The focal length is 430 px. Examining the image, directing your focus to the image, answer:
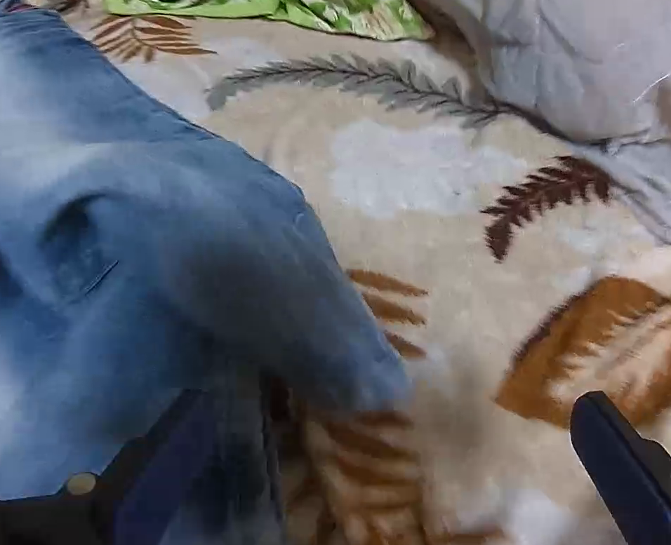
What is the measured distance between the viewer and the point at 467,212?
0.247 m

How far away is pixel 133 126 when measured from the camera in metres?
0.207

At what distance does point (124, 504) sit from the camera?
0.064 meters

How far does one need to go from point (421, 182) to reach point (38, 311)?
0.224 m

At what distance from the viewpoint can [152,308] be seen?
0.167 meters

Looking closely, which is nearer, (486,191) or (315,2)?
(486,191)

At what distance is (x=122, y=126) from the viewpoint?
206mm

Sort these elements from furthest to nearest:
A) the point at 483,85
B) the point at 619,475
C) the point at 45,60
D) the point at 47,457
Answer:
the point at 483,85
the point at 45,60
the point at 47,457
the point at 619,475

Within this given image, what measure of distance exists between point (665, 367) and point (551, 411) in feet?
0.301

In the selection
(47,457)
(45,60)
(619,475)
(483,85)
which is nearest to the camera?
(619,475)

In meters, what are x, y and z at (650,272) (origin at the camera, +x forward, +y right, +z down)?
(0.233, 0.208, 0.001)

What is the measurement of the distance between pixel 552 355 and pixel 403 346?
0.266 feet

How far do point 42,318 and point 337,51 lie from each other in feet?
0.949

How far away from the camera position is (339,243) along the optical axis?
22.9 centimetres

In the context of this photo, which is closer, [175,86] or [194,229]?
[194,229]

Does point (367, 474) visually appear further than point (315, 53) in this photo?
No

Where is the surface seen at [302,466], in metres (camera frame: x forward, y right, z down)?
(0.169, -0.015, 0.082)

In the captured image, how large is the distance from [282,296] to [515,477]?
0.425ft

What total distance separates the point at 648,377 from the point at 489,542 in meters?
0.142

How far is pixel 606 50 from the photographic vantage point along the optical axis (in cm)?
21.5

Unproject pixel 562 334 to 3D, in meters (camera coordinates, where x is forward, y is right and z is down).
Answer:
(0.210, 0.122, 0.035)

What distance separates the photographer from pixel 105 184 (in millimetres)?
139

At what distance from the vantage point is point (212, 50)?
0.313m
